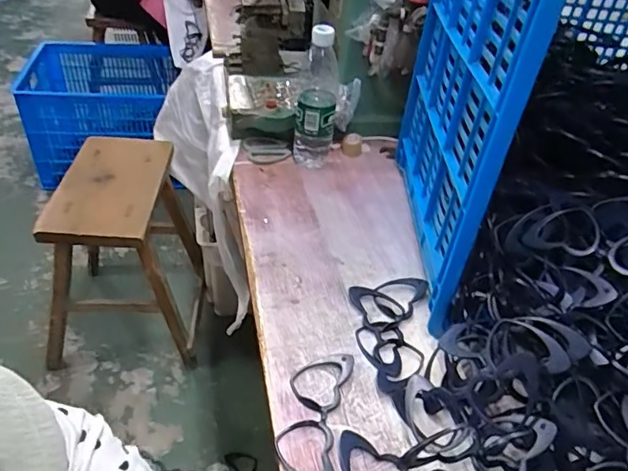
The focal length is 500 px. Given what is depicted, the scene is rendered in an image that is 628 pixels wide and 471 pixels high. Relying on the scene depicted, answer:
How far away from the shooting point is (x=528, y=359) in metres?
0.450

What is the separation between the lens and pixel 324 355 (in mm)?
569

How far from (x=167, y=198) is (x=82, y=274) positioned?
54.7 centimetres

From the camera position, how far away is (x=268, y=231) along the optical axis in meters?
0.730

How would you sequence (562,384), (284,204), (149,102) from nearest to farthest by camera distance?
(562,384)
(284,204)
(149,102)

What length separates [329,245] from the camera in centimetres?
71.6

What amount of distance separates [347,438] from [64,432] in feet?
0.880

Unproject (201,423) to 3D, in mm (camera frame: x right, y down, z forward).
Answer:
(-285, 473, 1262)

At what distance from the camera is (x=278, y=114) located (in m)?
0.850

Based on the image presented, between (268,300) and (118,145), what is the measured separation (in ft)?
2.741

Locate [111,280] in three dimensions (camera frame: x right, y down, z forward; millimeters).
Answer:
(-656, 145, 1623)

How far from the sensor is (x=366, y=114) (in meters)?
0.931

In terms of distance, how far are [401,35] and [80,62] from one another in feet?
5.512

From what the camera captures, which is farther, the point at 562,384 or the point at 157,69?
the point at 157,69

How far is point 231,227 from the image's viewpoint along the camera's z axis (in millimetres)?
957

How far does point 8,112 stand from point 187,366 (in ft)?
5.425

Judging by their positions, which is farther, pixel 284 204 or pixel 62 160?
pixel 62 160

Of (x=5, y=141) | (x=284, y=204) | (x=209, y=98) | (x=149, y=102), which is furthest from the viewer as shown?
(x=5, y=141)

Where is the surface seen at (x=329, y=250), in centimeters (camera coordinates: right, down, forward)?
(2.1, 2.1, 70.8)

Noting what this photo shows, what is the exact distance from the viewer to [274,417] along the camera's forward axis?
1.666ft

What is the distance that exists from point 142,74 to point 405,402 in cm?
213.0

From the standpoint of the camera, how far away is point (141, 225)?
1.093 m

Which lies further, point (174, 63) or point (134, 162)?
point (174, 63)
